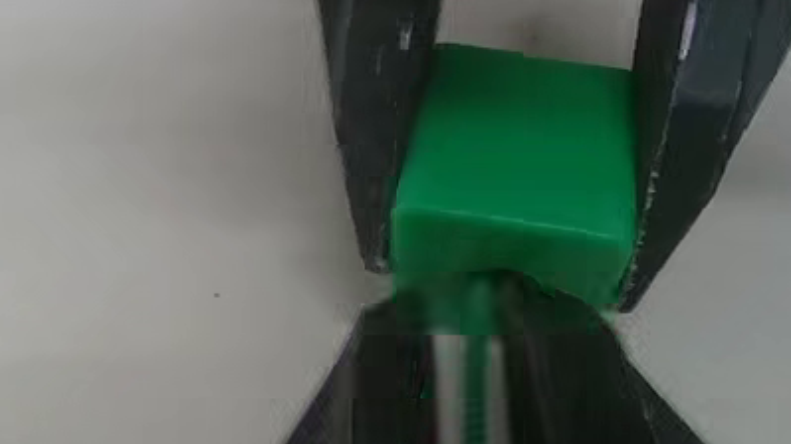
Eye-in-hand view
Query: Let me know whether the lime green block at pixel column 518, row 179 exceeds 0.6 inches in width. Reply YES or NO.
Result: YES
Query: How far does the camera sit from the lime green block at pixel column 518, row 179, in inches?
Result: 3.5
